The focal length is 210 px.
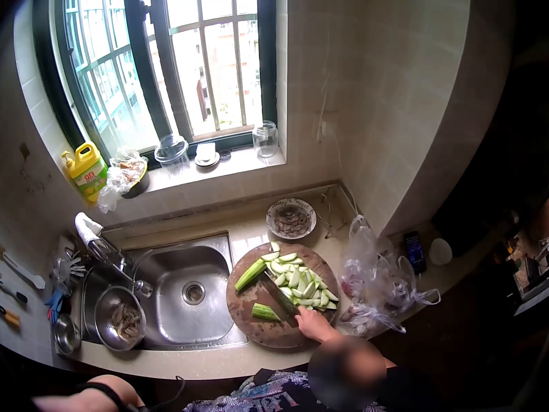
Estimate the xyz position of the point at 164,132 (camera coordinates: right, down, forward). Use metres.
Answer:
(-0.384, -0.248, 0.626)

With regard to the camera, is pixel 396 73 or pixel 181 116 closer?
pixel 396 73

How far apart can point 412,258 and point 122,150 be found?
3.713 feet

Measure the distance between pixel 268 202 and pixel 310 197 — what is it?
0.533 feet

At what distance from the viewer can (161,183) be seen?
26.58 inches

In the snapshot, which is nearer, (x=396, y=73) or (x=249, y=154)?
(x=396, y=73)

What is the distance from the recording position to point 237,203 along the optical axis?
79.3cm

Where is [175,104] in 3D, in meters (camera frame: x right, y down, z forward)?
(-0.341, -0.340, 0.599)

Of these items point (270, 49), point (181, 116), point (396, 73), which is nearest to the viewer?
point (396, 73)

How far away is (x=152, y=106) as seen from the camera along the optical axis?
54.2 centimetres

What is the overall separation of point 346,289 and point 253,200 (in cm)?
45.9

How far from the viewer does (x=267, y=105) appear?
64.0cm

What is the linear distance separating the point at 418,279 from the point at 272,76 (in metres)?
0.868

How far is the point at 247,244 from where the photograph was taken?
1585mm

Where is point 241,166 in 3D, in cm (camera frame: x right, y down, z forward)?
(-11.2, -13.2, 70.2)

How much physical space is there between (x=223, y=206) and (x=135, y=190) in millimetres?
343

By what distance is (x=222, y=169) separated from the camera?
700mm

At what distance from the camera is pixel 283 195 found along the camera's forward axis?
813 mm

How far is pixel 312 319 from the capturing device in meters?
0.454

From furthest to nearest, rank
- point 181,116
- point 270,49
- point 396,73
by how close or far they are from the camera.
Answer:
point 181,116 → point 270,49 → point 396,73

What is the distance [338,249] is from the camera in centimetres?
69.9

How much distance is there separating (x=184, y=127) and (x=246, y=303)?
0.615m

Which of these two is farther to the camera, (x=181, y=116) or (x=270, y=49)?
(x=181, y=116)
